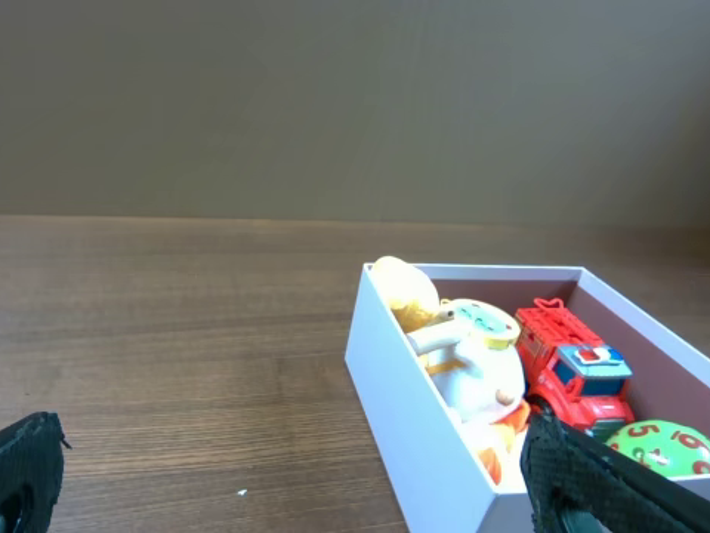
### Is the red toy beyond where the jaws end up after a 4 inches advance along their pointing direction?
Yes.

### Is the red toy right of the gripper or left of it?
Right.

